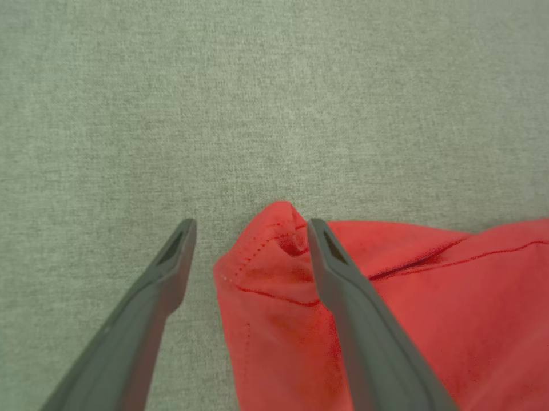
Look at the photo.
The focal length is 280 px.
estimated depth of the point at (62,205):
104 millimeters
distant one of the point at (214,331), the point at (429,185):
The point at (429,185)
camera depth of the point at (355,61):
140 millimeters
